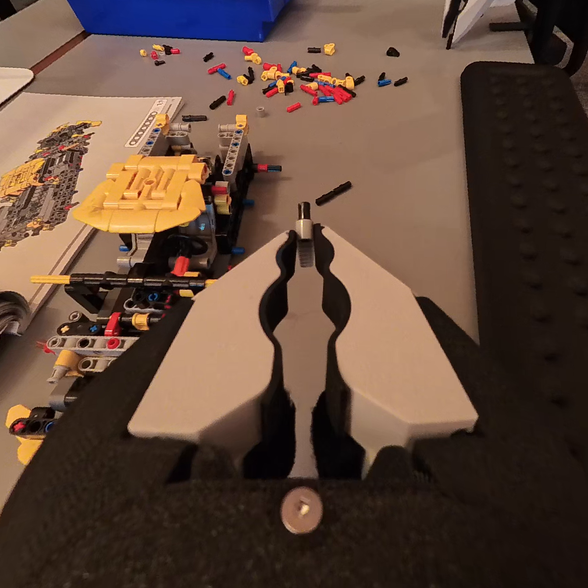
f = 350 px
Q: I want to know how far the surface at (399, 98) is from the camera. Use m. Just the number.
A: 0.342
Q: What's the camera's distance to the surface at (551, 257) in m? Just the number.
A: 0.203
Q: What is the true 3D distance from the surface at (449, 86) to the surface at (551, 257) in m? Just the number.
A: 0.243
Q: Give me the range from the camera to the surface at (466, 256). Use m. Just the number.
A: 0.233
Q: How far into the scene is the surface at (204, 284), counting from the camera in m? Just the number.
A: 0.192
Q: Find the distance between the surface at (449, 86) and the camera. Use m. Just the number.
A: 0.346
Q: please estimate depth for the surface at (46, 232)
Use m. Just the number.
A: 0.273
Q: How far back from the lens is the surface at (522, 151) in m? Just the number.
A: 0.256
